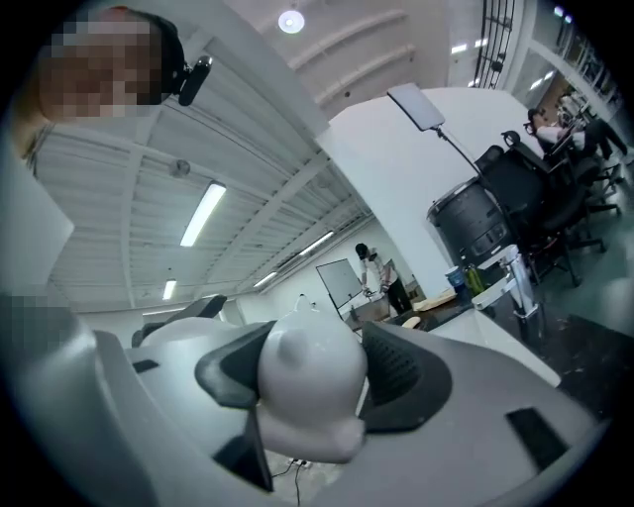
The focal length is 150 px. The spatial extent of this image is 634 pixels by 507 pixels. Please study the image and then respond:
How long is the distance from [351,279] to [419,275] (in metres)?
2.60

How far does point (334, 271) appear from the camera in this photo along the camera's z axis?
3.40 m

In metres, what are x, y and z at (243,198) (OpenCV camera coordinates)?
(-1.179, -0.797, 2.193)

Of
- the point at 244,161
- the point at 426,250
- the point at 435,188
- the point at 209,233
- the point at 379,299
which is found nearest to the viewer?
the point at 426,250

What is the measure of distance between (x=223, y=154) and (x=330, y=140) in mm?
1253

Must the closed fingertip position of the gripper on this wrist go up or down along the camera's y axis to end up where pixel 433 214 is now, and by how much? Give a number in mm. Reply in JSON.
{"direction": "up", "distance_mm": 373}

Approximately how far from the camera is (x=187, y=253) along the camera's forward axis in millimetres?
2569

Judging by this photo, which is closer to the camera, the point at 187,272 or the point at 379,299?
the point at 379,299

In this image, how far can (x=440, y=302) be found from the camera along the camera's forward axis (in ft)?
1.78

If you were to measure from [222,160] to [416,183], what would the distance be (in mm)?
2213

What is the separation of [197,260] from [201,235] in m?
1.01

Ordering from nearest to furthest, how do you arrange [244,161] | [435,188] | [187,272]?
[435,188] < [244,161] < [187,272]

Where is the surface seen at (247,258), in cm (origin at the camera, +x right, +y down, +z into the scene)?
(-198.8, 30.7, 403.7)

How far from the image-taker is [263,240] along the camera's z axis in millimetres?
3572

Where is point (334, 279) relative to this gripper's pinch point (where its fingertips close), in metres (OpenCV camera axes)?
(0.397, 0.649, 3.161)

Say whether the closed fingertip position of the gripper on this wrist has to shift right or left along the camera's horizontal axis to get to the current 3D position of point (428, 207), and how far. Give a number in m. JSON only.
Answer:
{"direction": "right", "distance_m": 1.127}

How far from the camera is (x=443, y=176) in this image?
1195mm

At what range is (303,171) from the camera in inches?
86.20

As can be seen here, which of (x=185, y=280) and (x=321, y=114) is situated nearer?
(x=321, y=114)

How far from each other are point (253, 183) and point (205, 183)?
67.7cm

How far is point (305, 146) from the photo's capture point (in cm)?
186.7

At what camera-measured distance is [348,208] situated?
3844 mm

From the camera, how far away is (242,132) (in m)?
1.30

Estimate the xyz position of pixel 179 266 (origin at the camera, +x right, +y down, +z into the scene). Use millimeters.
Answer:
(-3161, 432, 2726)

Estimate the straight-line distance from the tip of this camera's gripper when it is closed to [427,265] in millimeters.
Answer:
1335

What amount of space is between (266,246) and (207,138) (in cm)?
304.1

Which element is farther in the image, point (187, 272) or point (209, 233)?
point (187, 272)
